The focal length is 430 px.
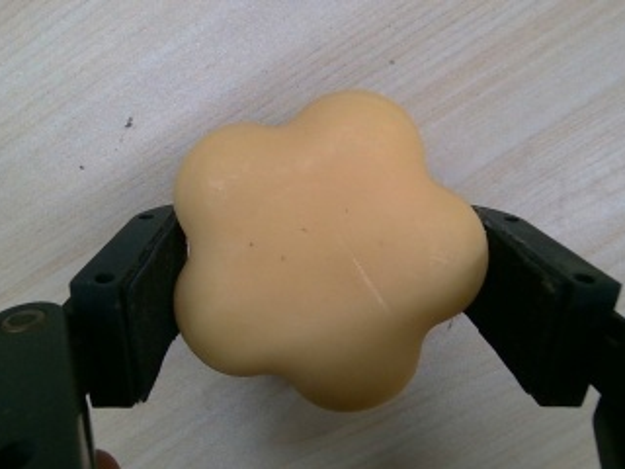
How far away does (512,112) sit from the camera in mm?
126

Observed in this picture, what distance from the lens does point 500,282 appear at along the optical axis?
0.09 meters

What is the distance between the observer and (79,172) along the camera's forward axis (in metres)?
0.12

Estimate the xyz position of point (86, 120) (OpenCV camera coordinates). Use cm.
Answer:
(-6.8, -3.4, 12.4)

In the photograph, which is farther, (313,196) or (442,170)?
(442,170)

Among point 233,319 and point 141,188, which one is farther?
point 141,188

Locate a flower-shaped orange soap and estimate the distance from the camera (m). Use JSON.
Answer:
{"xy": [327, 247], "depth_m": 0.078}

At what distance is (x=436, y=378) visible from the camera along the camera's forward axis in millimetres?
130

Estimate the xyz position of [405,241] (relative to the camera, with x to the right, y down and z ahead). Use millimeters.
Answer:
(17, 1, 78)

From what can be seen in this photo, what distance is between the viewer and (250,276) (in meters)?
0.08

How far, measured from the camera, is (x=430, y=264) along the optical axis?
78mm

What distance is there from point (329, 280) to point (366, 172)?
0.069 ft

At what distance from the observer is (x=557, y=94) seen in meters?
0.12

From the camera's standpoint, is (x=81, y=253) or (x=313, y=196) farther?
(x=81, y=253)

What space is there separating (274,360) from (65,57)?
0.11 metres

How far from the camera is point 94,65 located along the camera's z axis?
12.3 cm

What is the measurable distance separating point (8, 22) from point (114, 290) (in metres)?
0.11

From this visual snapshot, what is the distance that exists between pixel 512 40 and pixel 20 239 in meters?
0.16
